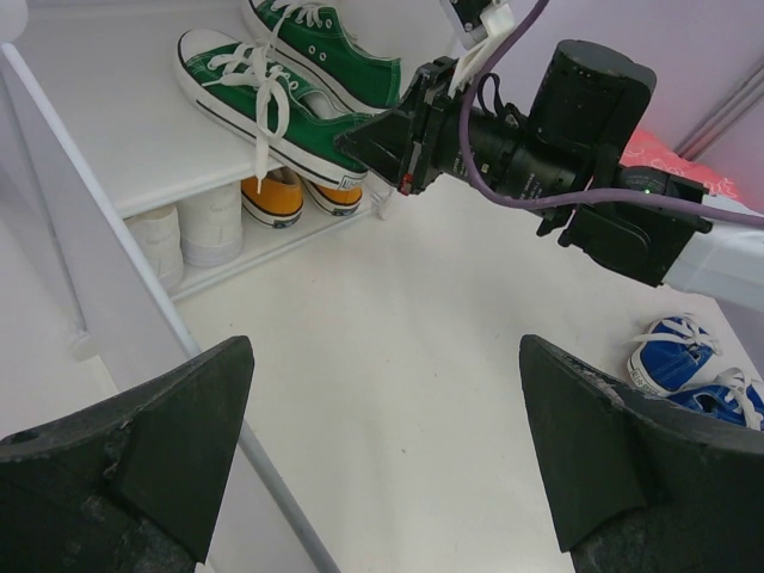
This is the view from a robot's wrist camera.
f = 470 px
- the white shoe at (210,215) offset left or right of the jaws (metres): left by 0.173
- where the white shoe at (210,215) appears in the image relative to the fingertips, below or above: above
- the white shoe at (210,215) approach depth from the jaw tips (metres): 0.269
